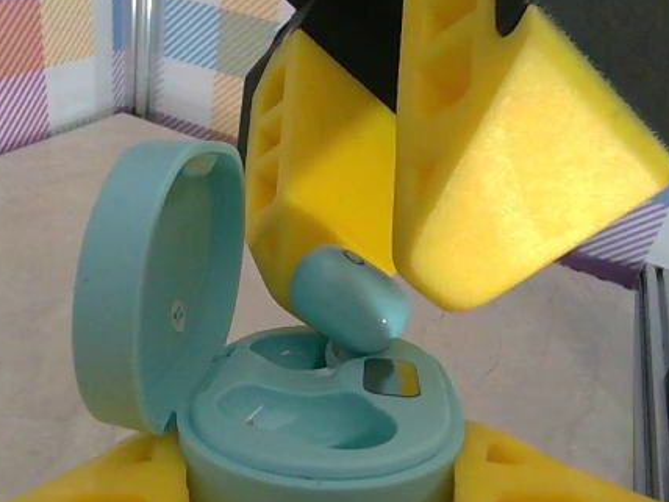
Ranking the spot at pixel x=116, y=254 and the spot at pixel x=275, y=230 by depth, the farther comes out as the spot at pixel x=275, y=230.
The distance between the lens and the spot at pixel x=202, y=55 is 86 centimeters.
From the spot at pixel x=116, y=254 to the spot at pixel x=663, y=197 it is 76 centimeters.
The spot at pixel x=561, y=297 and the spot at pixel x=228, y=484 are 62 centimeters apart.
